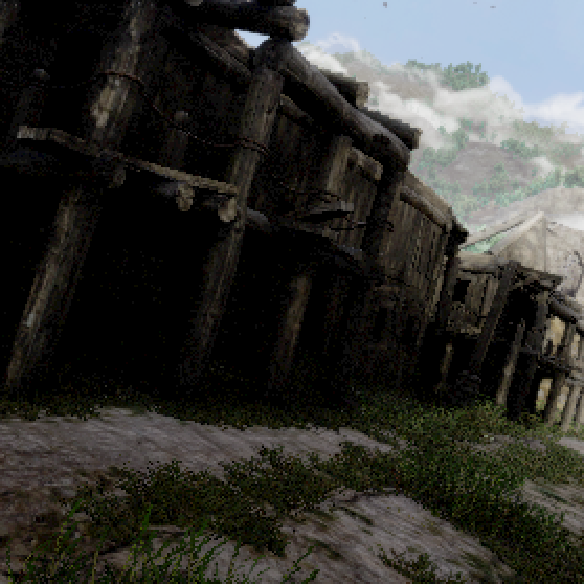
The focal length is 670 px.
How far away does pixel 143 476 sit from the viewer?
506 cm

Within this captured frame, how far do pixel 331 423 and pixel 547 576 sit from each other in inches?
159

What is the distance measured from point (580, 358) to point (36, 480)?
111 feet

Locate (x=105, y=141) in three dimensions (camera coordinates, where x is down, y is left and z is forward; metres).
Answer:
(-1.54, 1.92, 6.59)

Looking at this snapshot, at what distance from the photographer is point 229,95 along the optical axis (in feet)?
37.7

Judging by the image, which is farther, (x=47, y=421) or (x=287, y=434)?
(x=287, y=434)

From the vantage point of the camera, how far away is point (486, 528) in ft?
23.7

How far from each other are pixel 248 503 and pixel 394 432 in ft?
21.0

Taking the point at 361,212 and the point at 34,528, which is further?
the point at 361,212

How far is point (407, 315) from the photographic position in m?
20.9

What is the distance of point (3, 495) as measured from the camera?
390 cm

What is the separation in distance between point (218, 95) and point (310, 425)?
573 cm

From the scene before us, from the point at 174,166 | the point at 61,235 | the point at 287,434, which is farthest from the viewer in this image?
the point at 287,434

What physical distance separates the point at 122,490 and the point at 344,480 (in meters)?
3.18

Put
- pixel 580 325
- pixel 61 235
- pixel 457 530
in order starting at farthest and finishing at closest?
pixel 580 325 > pixel 457 530 > pixel 61 235

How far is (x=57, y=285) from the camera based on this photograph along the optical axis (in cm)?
645

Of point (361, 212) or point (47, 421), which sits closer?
point (47, 421)

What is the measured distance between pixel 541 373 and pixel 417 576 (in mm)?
29697

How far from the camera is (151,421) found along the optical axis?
646cm

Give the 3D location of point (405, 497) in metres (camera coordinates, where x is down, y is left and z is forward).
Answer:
(2.22, -1.16, 7.56)

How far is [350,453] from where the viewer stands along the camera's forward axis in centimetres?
841

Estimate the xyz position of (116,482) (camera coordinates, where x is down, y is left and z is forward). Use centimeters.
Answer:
(135, 127, 465)

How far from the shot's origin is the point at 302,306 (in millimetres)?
10534
